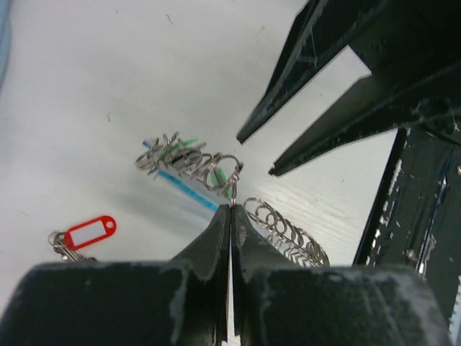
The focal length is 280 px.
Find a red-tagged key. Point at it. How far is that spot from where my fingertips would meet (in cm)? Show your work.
Where the fingertips would meet: pixel (230, 208), depth ≈ 14.9 cm
Red-tagged key: pixel (87, 233), depth ≈ 26.8 cm
Forward = object depth - fingertip depth = 26.8 - 14.9 = 11.9 cm
Right of the fingertips ≈ -13.9 cm
Down from the fingertips ≈ 4.0 cm
Straight-line distance = sqrt(forward^2 + right^2 + down^2) = sqrt(11.9^2 + (-13.9)^2 + 4.0^2) = 18.7 cm
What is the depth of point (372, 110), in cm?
11.1
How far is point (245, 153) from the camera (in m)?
0.309
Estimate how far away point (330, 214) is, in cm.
31.3
